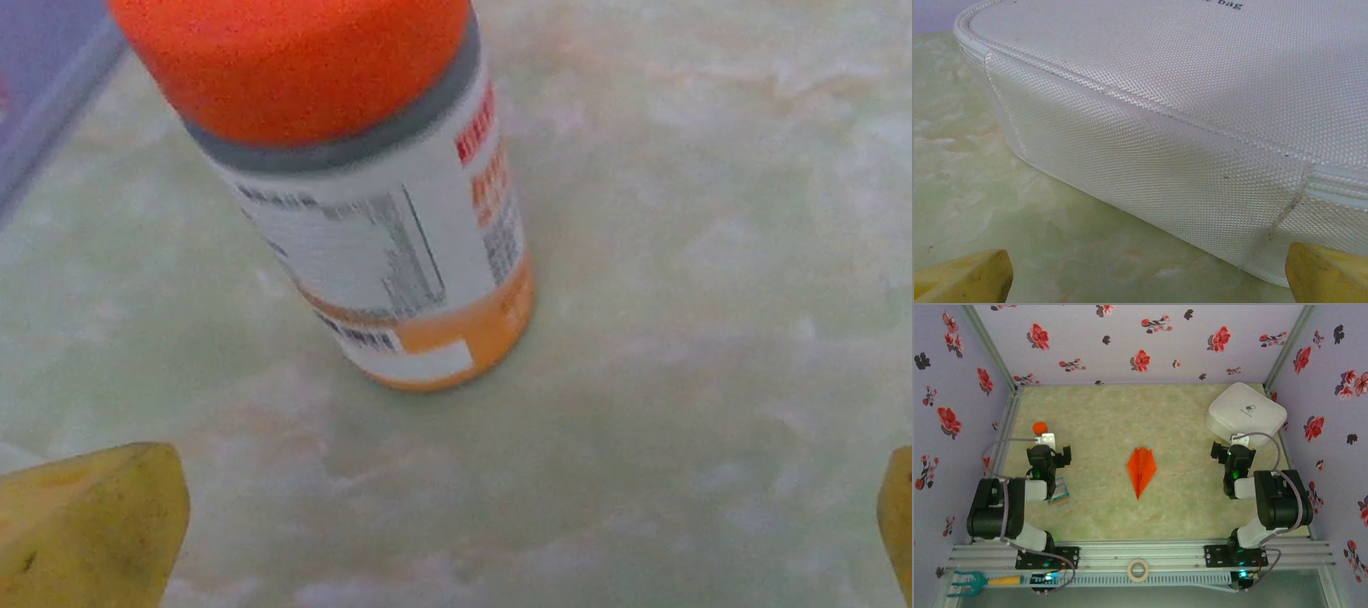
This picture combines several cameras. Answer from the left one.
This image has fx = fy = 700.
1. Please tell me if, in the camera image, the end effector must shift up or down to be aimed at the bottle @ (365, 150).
Up
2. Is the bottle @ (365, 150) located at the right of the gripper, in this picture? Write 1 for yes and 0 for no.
0
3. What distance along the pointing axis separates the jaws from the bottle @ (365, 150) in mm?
28 millimeters
